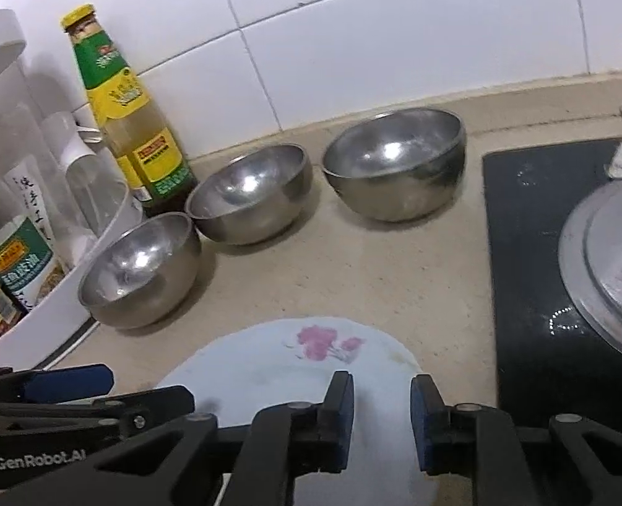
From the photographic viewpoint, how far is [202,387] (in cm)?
25.3

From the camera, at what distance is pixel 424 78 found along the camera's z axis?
0.422 meters

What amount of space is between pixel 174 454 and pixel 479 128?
0.429 meters

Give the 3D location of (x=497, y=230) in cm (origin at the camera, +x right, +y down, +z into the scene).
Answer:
(12.7, -1.7, 29.8)

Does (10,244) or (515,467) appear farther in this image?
(10,244)

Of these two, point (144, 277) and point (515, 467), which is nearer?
point (515, 467)

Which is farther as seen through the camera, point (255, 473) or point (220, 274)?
point (220, 274)

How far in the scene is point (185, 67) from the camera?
0.471 metres

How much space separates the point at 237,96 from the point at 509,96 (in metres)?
0.284

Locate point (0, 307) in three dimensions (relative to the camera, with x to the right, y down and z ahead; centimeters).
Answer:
(-29.9, 4.6, 36.6)

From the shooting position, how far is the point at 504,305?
245mm

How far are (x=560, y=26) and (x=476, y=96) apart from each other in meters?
0.111

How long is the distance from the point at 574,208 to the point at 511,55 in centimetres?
18.8

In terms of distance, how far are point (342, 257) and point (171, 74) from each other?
30.7 cm

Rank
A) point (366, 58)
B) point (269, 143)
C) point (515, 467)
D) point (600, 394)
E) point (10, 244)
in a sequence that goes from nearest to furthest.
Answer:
point (515, 467), point (600, 394), point (10, 244), point (366, 58), point (269, 143)

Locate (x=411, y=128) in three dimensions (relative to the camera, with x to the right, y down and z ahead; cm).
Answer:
(8.1, -10.4, 36.9)

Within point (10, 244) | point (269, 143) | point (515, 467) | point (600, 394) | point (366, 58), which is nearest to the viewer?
point (515, 467)

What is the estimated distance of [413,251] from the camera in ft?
1.055

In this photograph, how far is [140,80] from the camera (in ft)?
1.482

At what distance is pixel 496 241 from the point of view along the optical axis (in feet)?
0.951

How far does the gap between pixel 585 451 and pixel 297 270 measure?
0.976ft

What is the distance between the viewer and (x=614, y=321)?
198 mm

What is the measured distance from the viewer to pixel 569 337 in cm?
20.9
